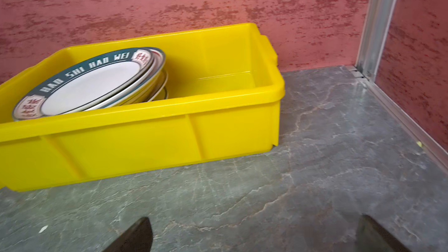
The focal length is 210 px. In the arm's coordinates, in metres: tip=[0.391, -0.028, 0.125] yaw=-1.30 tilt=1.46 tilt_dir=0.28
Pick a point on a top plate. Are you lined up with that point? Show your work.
Top plate: at (90, 81)
Spot straight below the gripper: below the picture
Offset right in the picture ≈ -0.252 m
Offset up in the picture ≈ 0.236 m
Picture right, in the arm's axes = (cos(yaw), sin(yaw)) = (cos(-1.30), sin(-1.30)) = (0.267, -0.964)
Picture up, in the arm's axes = (-sin(yaw), cos(yaw)) = (0.964, 0.267)
Move = offset right × picture right + offset up × picture up = -0.252 × (0.267, -0.964) + 0.236 × (0.964, 0.267) = (0.160, 0.306) m
Target = tip + move = (0.391, -0.028) + (0.160, 0.306) = (0.551, 0.278) m
Distance to move = √(0.160² + 0.306²) = 0.345 m
Lined up (within 0.02 m)? 0.345 ≥ 0.02, so no
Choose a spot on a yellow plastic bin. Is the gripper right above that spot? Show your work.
Yellow plastic bin: at (215, 120)
Spot straight below the gripper: below the picture
Offset right in the picture ≈ -0.042 m
Offset up in the picture ≈ 0.130 m
Picture right, in the arm's axes = (cos(yaw), sin(yaw)) = (cos(-1.30), sin(-1.30)) = (0.267, -0.964)
Picture up, in the arm's axes = (-sin(yaw), cos(yaw)) = (0.964, 0.267)
Move = offset right × picture right + offset up × picture up = -0.042 × (0.267, -0.964) + 0.130 × (0.964, 0.267) = (0.114, 0.075) m
Target = tip + move = (0.391, -0.028) + (0.114, 0.075) = (0.505, 0.047) m
Distance to move = √(0.114² + 0.075²) = 0.136 m
Lined up (within 0.02 m)? 0.136 ≥ 0.02, so no
